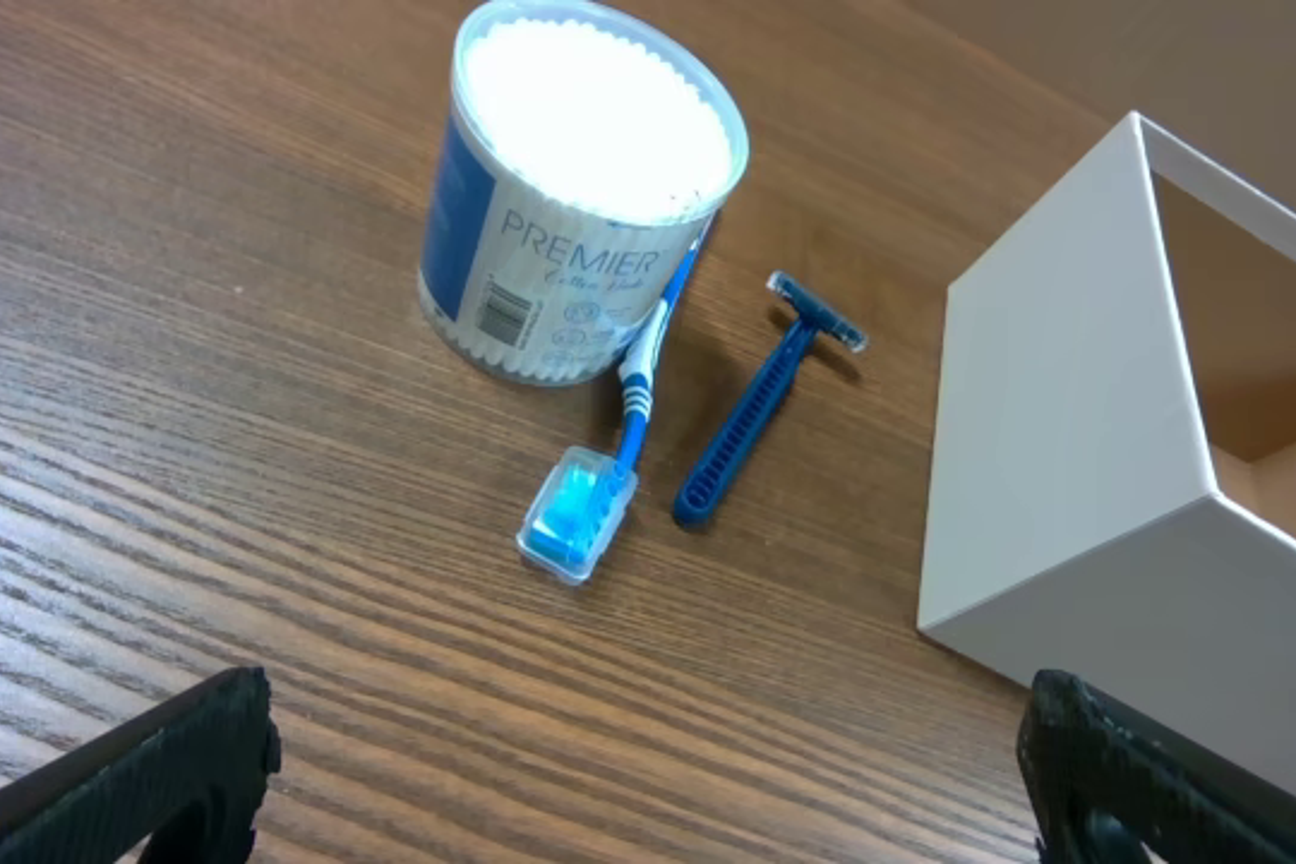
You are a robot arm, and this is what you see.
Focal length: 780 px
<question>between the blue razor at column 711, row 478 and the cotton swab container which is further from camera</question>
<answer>The blue razor is more distant.</answer>
